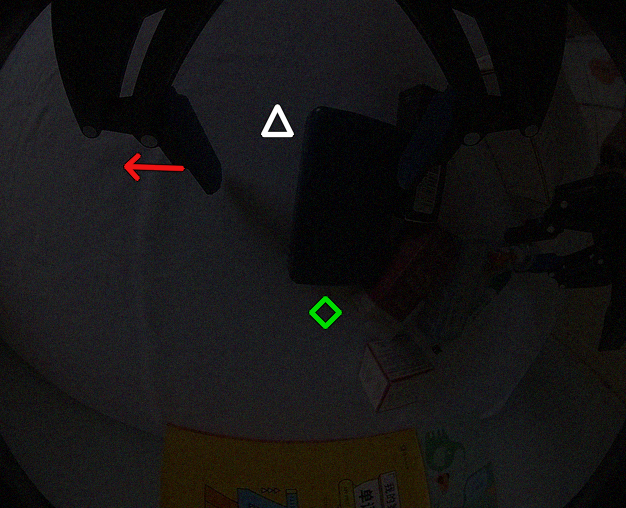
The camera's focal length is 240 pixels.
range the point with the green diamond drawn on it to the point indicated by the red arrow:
6.4 inches.
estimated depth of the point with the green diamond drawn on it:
6.3 inches.
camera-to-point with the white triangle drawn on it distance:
4.6 inches.
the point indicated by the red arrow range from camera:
4.4 inches.
